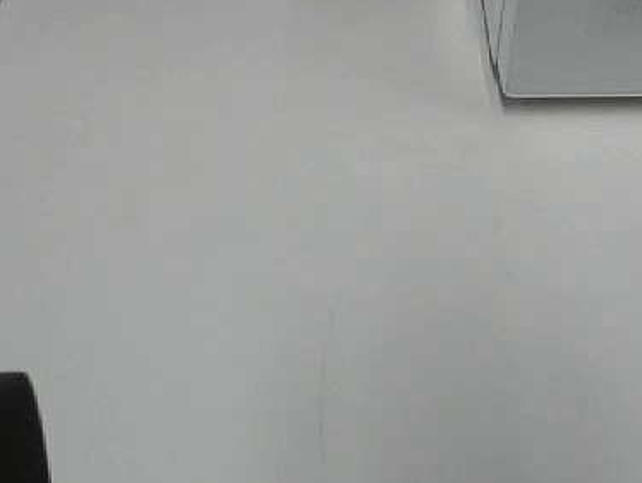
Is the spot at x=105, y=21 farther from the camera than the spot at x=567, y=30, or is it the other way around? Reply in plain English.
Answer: Depth comparison of the spot at x=105, y=21 and the spot at x=567, y=30: the farther is the spot at x=105, y=21.
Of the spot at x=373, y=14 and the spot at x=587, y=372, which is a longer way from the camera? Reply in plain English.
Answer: Of the pair the spot at x=373, y=14 and the spot at x=587, y=372, the one farther out is the spot at x=373, y=14.
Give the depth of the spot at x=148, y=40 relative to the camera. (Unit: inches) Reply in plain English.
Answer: The spot at x=148, y=40 sits 23.4 in from the camera.
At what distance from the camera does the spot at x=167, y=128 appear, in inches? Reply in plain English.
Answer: The photo places the spot at x=167, y=128 at a depth of 21.2 in.
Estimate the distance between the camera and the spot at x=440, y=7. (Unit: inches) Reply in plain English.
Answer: The range from the camera to the spot at x=440, y=7 is 23.7 in.
